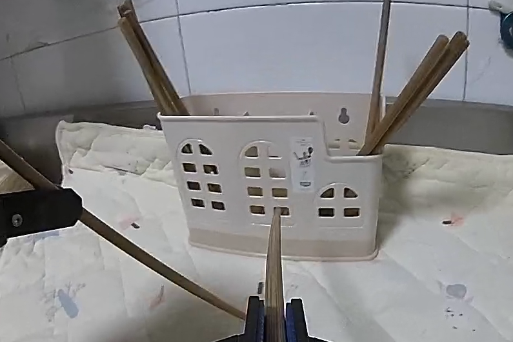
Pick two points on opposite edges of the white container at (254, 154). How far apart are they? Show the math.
Actual span ≈ 18.5 cm
Edges: (175, 176), (381, 176)
Apparent span = 381 − 175 = 206 px
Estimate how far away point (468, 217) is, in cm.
39.1
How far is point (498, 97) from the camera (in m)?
0.379
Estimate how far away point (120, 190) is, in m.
0.499
